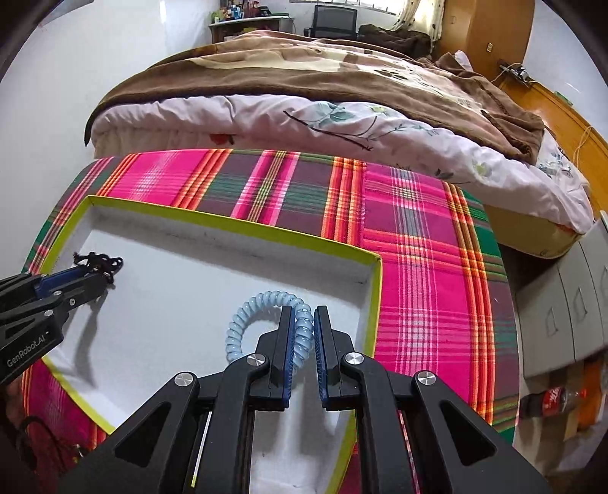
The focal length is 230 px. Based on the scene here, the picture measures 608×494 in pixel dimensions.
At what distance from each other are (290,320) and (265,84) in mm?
575

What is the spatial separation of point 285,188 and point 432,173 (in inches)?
15.27

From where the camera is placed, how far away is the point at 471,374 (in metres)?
0.12

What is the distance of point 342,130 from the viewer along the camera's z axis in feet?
1.35

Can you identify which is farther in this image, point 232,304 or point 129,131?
point 129,131

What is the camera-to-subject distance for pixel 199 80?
1.603 ft

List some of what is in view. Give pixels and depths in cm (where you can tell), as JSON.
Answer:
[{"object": "pale blue spiral bracelet", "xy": [262, 319]}, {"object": "grey metal pendant", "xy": [99, 262]}, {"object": "plaid tablecloth", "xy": [426, 266], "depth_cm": 16.9}, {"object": "floor", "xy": [537, 437]}]

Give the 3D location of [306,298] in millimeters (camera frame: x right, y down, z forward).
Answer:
(3, 28, 151)

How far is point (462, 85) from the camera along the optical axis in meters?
0.86

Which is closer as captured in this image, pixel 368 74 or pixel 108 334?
pixel 108 334

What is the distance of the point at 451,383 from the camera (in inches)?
4.77

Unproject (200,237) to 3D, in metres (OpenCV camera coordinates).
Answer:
(-0.075, -0.013, 0.162)

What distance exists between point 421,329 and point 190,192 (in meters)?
0.23

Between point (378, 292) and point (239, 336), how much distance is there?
85mm

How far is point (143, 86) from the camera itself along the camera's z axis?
441mm

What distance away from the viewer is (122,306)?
13.8cm

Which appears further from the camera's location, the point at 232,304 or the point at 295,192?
the point at 295,192

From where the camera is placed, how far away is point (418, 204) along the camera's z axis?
8.12 inches
